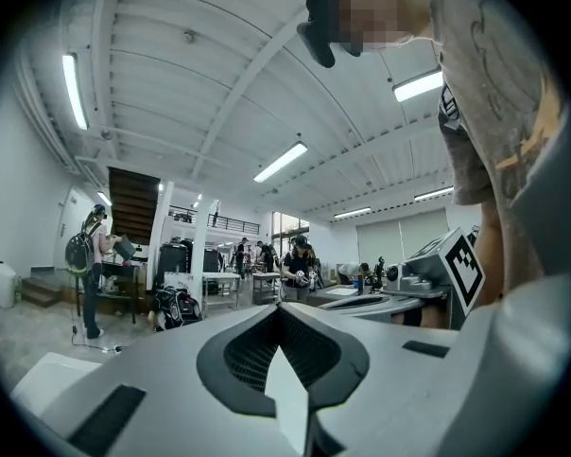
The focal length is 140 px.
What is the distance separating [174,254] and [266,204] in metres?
2.642

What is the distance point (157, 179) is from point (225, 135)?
2128mm

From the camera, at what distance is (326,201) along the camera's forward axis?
4.266 metres

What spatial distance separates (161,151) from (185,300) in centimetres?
260.0

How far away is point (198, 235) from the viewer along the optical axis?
2639mm

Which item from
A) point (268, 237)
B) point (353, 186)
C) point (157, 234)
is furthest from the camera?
point (268, 237)

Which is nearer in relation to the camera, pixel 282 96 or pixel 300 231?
pixel 282 96

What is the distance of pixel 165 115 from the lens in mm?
1268

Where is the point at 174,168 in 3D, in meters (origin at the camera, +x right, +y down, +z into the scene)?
(-2.292, -1.248, 2.330)

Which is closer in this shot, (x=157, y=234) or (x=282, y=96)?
(x=282, y=96)

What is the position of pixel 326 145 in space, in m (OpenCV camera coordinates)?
(0.692, -1.383, 2.117)

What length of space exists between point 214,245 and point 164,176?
9.687 feet

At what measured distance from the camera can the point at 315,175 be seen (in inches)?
107.63

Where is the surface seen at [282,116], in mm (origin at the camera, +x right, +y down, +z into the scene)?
(-31, -1497, 1606)

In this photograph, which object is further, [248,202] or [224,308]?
[248,202]

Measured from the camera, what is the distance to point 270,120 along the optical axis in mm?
1662

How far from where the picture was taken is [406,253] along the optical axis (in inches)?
158.34

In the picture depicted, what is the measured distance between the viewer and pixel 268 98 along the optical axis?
1.342 meters

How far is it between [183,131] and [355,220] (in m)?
5.641

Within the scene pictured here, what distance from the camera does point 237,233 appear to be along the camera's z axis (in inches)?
176.67

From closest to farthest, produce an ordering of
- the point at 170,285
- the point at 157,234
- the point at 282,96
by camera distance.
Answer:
the point at 282,96, the point at 170,285, the point at 157,234

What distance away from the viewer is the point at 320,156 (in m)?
2.395

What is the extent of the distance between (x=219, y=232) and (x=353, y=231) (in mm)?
4787
